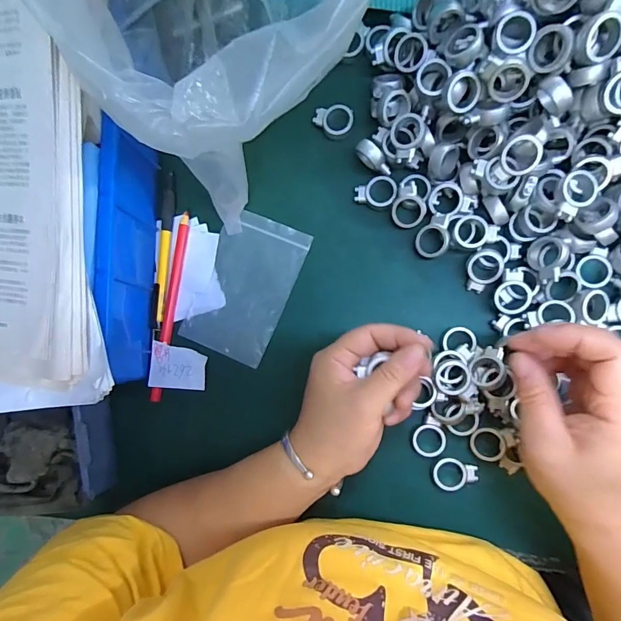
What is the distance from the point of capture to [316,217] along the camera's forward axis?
1.160 feet

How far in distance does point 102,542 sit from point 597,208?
1.315 feet

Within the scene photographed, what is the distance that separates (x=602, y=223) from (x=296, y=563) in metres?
0.311

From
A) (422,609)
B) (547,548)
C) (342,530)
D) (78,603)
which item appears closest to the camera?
(78,603)

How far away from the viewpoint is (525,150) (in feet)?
1.003

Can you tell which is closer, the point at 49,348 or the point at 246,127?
the point at 246,127

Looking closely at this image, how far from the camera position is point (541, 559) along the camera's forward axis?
0.975 feet

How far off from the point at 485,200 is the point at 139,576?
0.351 metres

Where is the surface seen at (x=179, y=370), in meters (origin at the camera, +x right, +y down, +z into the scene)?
(-0.115, 0.055, 0.343)

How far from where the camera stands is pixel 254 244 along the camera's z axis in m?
0.356

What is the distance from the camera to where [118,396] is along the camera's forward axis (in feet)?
1.159

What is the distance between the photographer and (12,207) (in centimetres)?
26.1

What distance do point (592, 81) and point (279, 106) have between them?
8.55 inches

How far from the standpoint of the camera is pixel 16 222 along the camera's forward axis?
261mm

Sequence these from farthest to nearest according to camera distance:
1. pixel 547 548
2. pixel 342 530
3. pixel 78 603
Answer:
pixel 547 548 > pixel 342 530 > pixel 78 603

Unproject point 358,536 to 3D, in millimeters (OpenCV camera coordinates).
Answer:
(31, 149, 247)

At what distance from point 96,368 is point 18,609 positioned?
13.6cm

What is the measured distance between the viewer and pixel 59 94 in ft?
0.823

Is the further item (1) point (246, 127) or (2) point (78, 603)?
(1) point (246, 127)

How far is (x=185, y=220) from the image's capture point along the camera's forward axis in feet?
1.179

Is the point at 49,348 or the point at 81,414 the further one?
the point at 81,414

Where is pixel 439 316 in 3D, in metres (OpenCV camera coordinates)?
(0.105, 0.008, 0.329)

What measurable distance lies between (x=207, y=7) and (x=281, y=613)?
425mm
